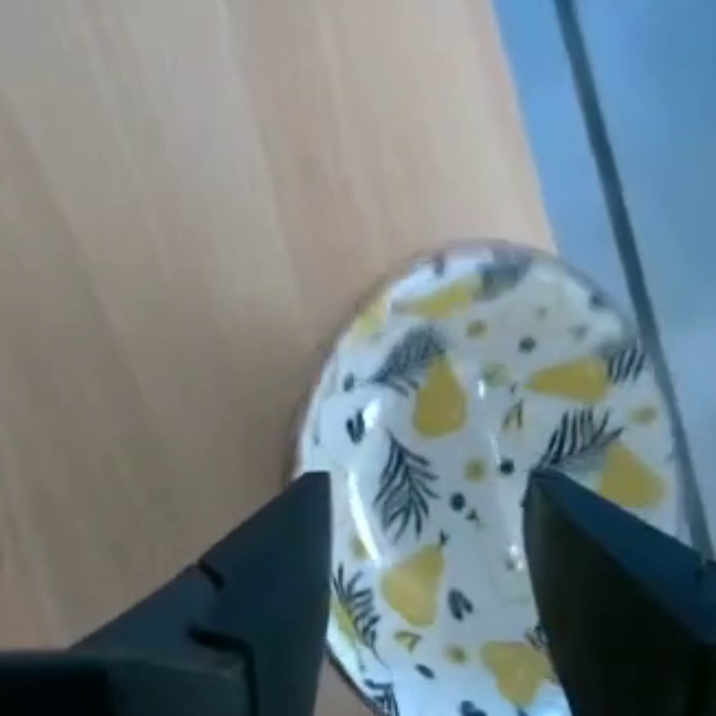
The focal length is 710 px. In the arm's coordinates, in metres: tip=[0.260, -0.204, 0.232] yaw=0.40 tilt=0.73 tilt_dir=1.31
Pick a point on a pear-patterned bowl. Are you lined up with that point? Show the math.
Pear-patterned bowl: pixel (499, 453)
Where the gripper would land, going straight down: (233, 504)
Offset right in the picture ~ 0.083 m
Offset up in the picture ~ 0.017 m
Picture right, in the arm's axes = (cos(yaw), sin(yaw)) = (cos(0.40), sin(0.40)) = (0.921, 0.389)
Picture up, in the arm's axes = (-sin(yaw), cos(yaw)) = (-0.389, 0.921)
Move = offset right * picture right + offset up * picture up = 0.083 * (0.921, 0.389) + 0.017 * (-0.389, 0.921) = (0.070, 0.048) m
New position = tip + move = (0.260, -0.204) + (0.070, 0.048) = (0.330, -0.156) m
Length of the move = sqrt(0.070**2 + 0.048**2) = 0.085 m
Lined up (within 0.02 m)? 0.085 >= 0.02, so no
